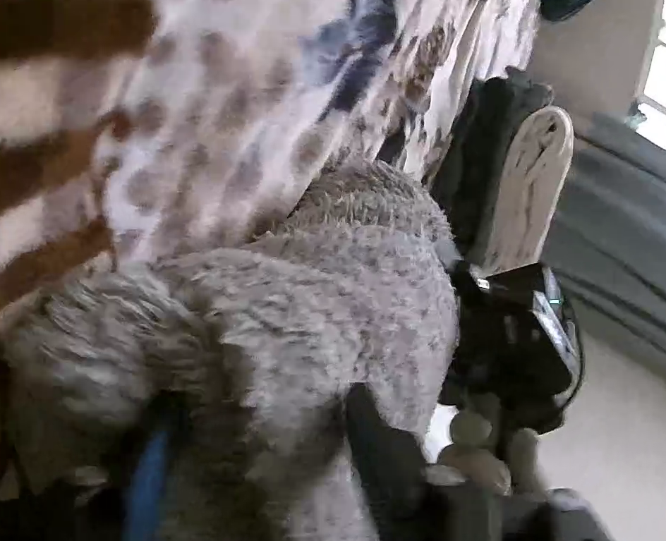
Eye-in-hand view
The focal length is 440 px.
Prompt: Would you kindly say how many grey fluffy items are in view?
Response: There is one grey fluffy item.

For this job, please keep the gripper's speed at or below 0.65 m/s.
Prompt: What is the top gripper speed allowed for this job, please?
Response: 0.65 m/s

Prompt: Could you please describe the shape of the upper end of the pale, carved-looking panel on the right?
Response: Its upper end is rounded, like an arch.

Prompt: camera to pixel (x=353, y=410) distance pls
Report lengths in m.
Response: 0.106

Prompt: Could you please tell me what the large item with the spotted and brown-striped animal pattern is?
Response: A patterned blanket or cloth

